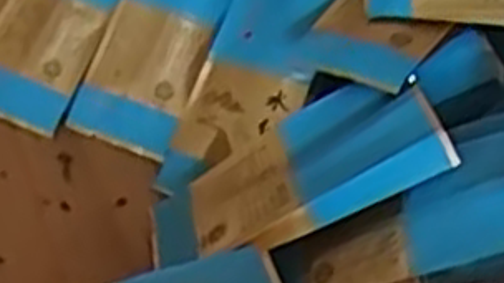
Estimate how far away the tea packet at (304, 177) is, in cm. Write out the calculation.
Edges: (152, 243), (437, 115)
True size ≈ 12.9 cm
Size in pixels = √((437 - 152)² + (243 - 115)²) = 312 px
Focal length ≈ 1050 px
Depth = focal length × true size / size in pixels = 1050 × 12.9 / 312 = 43.4 cm
